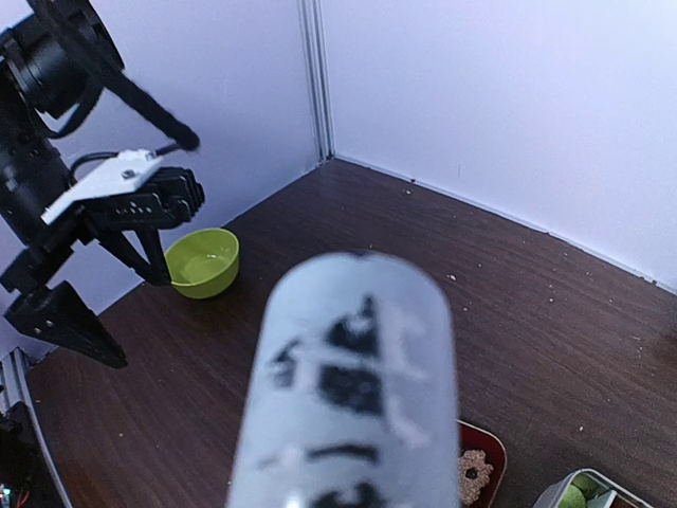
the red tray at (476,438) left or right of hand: right
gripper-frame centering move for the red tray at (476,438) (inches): 4.7 to the right; 7.3 down
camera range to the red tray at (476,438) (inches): 11.2
